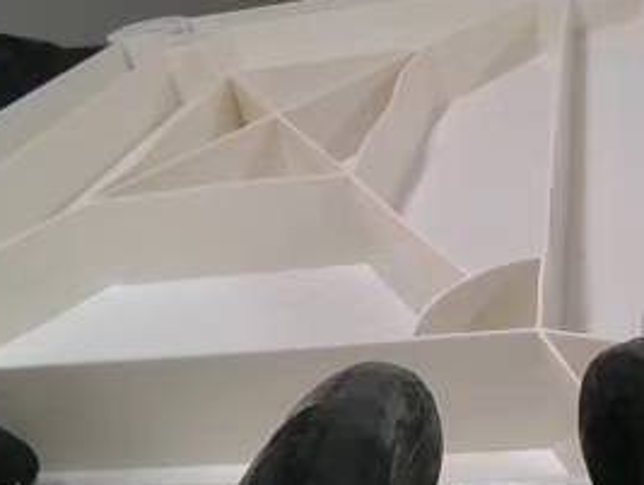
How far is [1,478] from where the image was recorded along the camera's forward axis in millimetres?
214

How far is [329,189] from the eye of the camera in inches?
11.76

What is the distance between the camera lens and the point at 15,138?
39.3 centimetres

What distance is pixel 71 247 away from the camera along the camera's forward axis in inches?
12.27

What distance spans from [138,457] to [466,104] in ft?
0.722

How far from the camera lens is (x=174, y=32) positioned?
19.00 inches

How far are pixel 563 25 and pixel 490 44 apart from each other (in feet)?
0.102

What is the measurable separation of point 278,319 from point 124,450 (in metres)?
0.067

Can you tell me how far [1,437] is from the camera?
8.55 inches

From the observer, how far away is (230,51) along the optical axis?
46.7 cm

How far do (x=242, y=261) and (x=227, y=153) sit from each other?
0.273ft

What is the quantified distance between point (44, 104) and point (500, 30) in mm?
192

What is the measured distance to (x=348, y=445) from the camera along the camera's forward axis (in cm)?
7.4

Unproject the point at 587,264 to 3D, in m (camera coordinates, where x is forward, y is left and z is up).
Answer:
(0.234, -0.065, -0.005)

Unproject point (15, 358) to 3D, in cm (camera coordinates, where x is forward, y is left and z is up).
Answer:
(28.3, 8.5, -3.3)

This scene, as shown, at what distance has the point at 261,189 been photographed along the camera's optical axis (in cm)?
30.3

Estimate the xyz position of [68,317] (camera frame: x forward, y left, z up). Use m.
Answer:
(0.302, 0.075, -0.023)
